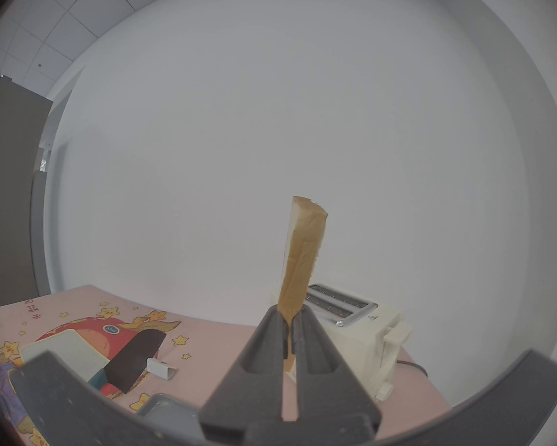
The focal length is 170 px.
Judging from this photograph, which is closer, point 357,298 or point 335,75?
point 357,298

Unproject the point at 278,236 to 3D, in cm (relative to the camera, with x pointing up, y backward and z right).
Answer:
(-3.4, -43.9, 0.0)

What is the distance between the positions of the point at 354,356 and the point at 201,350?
1.135ft

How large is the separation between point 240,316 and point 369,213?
17.48 inches

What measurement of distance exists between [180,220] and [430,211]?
708 millimetres

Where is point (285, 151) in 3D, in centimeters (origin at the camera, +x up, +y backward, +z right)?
(18.7, -43.9, 1.6)

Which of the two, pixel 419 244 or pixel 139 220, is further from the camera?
pixel 139 220

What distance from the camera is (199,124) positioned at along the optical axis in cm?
46.8

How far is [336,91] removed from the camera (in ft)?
1.349

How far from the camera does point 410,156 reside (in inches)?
15.27

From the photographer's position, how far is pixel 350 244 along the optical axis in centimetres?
41.4

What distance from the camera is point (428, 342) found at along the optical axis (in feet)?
1.197

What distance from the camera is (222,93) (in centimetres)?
45.6

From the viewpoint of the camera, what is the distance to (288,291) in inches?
2.82

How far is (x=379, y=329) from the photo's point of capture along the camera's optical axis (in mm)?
172

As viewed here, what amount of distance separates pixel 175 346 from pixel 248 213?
0.376 metres

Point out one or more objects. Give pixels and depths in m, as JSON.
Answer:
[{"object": "bread", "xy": [301, 253], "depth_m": 0.066}]
